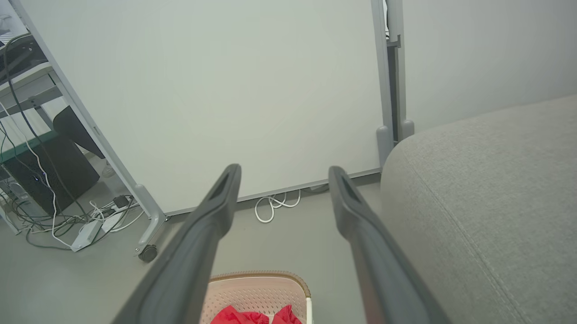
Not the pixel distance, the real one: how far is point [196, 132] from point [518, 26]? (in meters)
Around 1.029 m.
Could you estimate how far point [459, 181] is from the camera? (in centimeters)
Its depth is about 29.3 cm.
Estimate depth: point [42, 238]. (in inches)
About 50.0 in.
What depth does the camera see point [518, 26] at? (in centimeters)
Estimated at 57.2 cm.
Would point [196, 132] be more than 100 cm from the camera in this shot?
no
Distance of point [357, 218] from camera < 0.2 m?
yes
